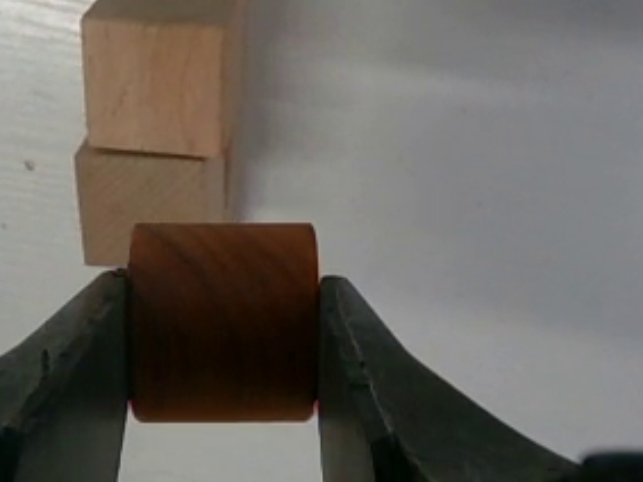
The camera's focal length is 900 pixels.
> Which sits closer to the camera, the reddish-brown block at (223, 321) or pixel (441, 408), in this frame?
pixel (441, 408)
> How far does the camera sit from pixel (314, 112), in cm? Just the number.
23.3
> Work out how far pixel (155, 301) is from the camera's viewpoint. In cm, please. Just the number.
13.7
> Quick one: pixel (530, 133) or pixel (187, 392), which is farther out from the camera?
pixel (530, 133)
> Which is more close to camera, pixel (201, 401) or pixel (105, 51)?
pixel (201, 401)
